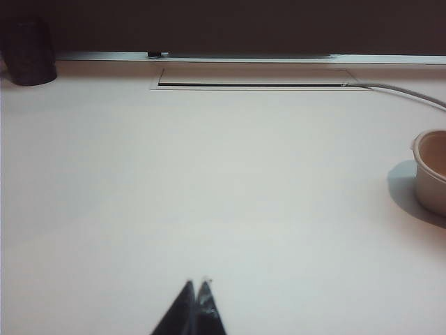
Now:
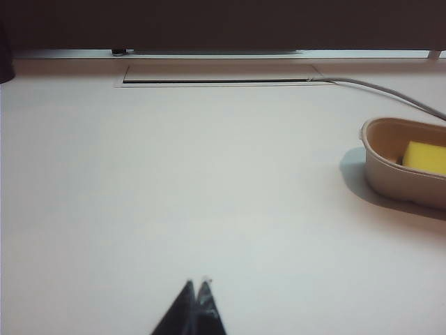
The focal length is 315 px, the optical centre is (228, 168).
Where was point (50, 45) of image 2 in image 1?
[88, 46]
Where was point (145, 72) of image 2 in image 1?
[180, 76]
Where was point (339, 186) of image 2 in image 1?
[384, 200]
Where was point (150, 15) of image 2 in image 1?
[187, 18]
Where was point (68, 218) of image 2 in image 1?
[108, 221]
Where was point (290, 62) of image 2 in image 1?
[323, 67]
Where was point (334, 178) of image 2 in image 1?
[377, 190]
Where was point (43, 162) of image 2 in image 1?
[83, 163]
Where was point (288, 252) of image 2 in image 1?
[332, 268]
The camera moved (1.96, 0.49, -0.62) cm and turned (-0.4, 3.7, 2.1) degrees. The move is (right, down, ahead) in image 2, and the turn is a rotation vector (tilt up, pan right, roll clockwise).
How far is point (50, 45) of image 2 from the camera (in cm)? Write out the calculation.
In image 1: (88, 46)
Lens distortion: small
With the camera's turn undone = (88, 46) rotated by (0.4, -3.7, -2.1) degrees = (58, 45)
Disparity in x = 58 - 50 = 8 px, too small to triangulate
Estimated depth ≈ 63.3 cm
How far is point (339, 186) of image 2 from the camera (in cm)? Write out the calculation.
In image 1: (384, 200)
Lens distortion: small
With the camera's turn undone = (384, 200) rotated by (0.4, -3.7, -2.1) degrees = (360, 192)
Disparity in x = 360 - 339 = 21 px
Pixels from centre = 360 - 228 = 132 px
Depth = (focal length * move right - pixels from centre * move ahead) / disparity = (315 * 1.96 - 132 * (-0.62)) / 21 = (617.4 - (-81.84)) / 21 = 699.24 / 21 = 33.3 cm
